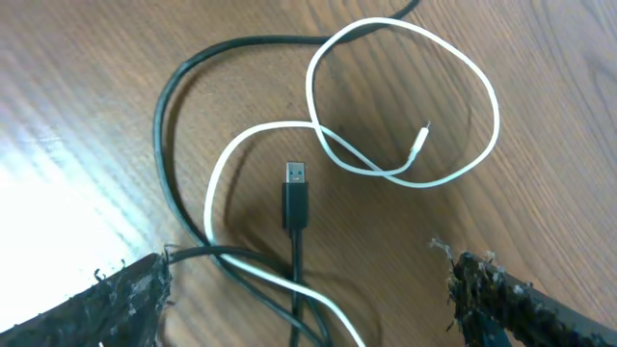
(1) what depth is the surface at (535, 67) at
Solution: 10.9 in
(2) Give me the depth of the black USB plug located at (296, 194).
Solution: 7.4 in
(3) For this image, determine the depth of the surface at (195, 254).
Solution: 6.7 in
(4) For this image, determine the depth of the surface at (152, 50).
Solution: 6.7 in
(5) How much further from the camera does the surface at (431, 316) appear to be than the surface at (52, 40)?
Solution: 2.7 in
